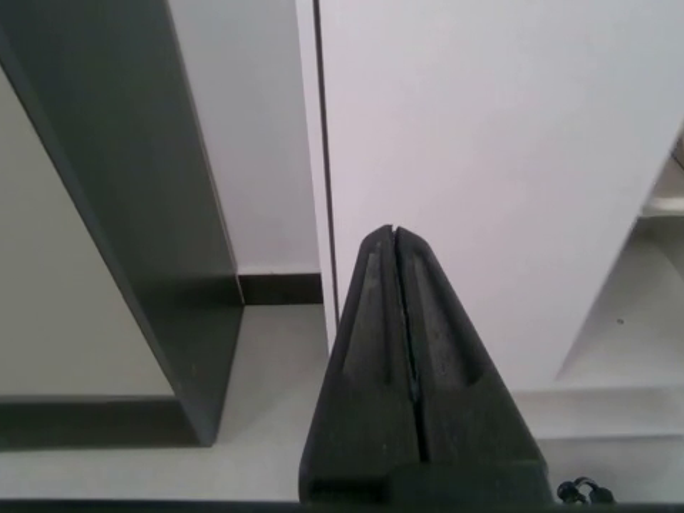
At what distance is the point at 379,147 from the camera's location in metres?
0.353

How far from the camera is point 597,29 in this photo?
0.296m

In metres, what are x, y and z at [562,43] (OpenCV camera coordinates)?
(0.142, -0.137, 0.302)

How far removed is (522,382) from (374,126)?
0.407 m

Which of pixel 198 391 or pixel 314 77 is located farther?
pixel 198 391

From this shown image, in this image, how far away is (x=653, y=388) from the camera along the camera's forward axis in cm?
60.4

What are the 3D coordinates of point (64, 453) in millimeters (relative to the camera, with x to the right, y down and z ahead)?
(-419, 299, 720)

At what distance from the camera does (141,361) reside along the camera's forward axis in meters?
0.546

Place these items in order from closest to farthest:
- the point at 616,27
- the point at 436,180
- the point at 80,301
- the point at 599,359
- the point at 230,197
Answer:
the point at 616,27
the point at 436,180
the point at 80,301
the point at 599,359
the point at 230,197

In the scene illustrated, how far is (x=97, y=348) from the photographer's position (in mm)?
531

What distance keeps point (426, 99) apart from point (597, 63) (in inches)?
4.52

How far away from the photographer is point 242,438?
2.392 ft

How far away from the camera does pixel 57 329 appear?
509mm

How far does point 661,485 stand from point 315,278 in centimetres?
62.0

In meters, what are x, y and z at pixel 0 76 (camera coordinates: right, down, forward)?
(-0.223, -0.118, 0.316)

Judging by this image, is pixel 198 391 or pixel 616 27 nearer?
pixel 616 27

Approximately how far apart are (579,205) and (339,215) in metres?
0.203

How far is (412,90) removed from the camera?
1.059 ft

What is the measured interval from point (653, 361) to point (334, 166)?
0.541 meters

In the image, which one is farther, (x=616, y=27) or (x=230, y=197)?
(x=230, y=197)

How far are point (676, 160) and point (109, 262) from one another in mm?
629

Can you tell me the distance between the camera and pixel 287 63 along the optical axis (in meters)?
0.620

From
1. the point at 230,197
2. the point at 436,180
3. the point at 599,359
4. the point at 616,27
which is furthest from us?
the point at 230,197
